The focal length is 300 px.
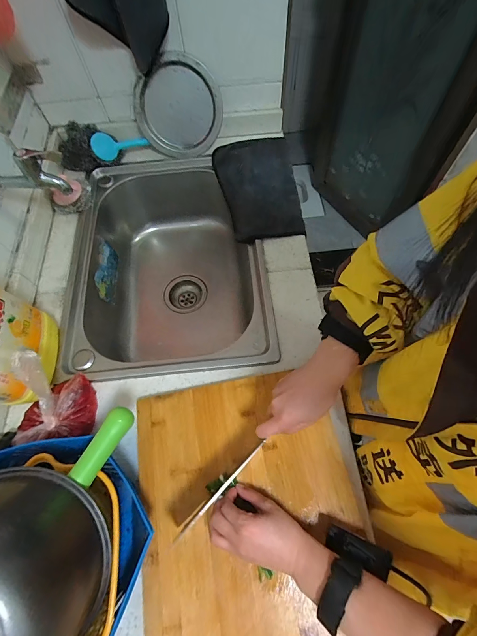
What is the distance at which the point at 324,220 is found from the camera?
1.58 metres

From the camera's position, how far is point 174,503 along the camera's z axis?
403 mm

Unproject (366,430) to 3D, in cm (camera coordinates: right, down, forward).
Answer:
(16.0, 14.1, 38.1)

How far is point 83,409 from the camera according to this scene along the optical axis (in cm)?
46.0

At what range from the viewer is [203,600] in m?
0.36

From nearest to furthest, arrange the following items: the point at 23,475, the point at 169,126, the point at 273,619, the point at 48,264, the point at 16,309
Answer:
the point at 23,475 → the point at 273,619 → the point at 16,309 → the point at 48,264 → the point at 169,126

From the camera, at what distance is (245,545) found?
33.4cm

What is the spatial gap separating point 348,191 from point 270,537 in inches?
55.19

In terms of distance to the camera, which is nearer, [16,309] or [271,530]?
[271,530]

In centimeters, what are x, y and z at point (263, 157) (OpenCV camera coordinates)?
(5.6, -36.4, 68.9)

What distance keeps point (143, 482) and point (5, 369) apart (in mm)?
238

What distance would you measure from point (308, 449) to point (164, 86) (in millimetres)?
717

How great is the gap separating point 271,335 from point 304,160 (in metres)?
1.41

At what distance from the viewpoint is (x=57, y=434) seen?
43.2 centimetres

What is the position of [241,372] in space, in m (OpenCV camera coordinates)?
(0.005, 0.088, 0.496)

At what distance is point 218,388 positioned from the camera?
0.47 meters

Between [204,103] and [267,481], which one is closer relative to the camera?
[267,481]

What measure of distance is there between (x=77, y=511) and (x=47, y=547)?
42 millimetres

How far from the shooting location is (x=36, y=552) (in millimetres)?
269

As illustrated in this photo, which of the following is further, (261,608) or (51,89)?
(51,89)

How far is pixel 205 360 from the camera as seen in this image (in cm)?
51.2

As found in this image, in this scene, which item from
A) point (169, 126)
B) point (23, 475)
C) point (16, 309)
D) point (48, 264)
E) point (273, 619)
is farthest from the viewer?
point (169, 126)

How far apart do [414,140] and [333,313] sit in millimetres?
1197
